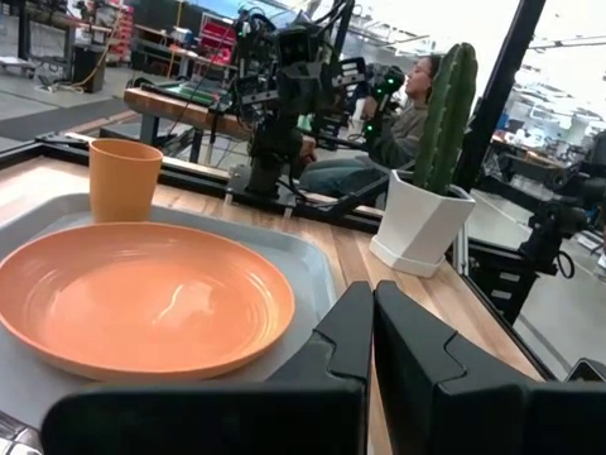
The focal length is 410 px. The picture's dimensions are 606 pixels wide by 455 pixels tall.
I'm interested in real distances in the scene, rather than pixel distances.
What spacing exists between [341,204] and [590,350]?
250.9 cm

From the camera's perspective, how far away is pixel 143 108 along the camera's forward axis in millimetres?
1753

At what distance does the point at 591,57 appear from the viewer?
4237 mm

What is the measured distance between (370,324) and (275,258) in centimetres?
51.5

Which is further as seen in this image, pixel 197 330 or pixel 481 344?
pixel 481 344

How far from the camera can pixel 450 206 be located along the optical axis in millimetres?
601

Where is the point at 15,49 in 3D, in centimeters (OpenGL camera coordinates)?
(-363.0, 225.6, -555.6)

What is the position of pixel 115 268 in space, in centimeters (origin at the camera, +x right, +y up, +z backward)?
(-19.6, -4.3, -45.1)

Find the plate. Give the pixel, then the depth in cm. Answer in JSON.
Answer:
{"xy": [139, 297], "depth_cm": 42.0}

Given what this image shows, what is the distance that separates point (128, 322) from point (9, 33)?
6759mm

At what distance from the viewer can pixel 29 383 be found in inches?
11.72

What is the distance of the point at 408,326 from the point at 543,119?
5.490 meters

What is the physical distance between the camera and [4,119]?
3792 millimetres

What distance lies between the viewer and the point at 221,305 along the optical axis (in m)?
0.443

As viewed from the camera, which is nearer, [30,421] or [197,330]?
[30,421]

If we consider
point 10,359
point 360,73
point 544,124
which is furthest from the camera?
point 544,124

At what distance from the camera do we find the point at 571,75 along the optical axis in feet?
14.434

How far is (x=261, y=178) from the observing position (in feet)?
2.529
